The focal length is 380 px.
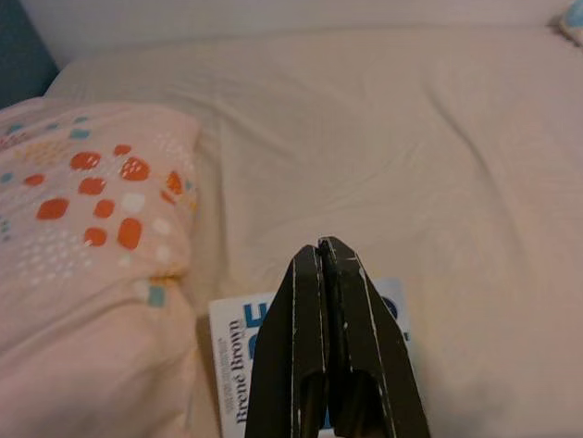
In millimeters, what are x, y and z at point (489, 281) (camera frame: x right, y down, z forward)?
(229, 72, 438)

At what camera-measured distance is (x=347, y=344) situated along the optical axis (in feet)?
0.225

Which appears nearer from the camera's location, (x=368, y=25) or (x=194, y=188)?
(x=194, y=188)

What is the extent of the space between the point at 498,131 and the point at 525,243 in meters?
0.232

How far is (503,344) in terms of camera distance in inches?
15.64

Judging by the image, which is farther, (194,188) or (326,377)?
(194,188)

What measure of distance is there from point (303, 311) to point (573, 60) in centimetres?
99.2

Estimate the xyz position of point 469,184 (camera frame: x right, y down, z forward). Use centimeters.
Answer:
(25.3, -4.8, 53.5)

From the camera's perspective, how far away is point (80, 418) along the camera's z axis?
0.291 m

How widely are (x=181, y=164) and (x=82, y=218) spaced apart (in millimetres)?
166

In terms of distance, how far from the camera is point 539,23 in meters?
0.894

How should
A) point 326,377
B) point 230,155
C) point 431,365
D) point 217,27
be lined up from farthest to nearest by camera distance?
point 217,27, point 230,155, point 431,365, point 326,377

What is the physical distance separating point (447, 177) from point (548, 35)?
0.593 metres

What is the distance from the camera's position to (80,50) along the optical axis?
2.812 feet

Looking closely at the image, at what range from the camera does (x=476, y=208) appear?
50.6cm

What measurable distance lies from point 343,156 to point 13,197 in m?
0.427

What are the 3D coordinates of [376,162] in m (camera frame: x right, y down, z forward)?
(0.130, -0.086, 0.582)

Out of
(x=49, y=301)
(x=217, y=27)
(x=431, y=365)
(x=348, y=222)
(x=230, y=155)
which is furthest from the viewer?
(x=217, y=27)

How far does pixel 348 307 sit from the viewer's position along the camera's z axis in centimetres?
7.5

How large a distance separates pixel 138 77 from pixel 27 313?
61.3 centimetres

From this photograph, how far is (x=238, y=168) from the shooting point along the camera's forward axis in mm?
602

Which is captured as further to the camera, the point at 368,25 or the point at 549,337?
the point at 368,25

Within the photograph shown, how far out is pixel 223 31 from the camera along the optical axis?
86.0 cm
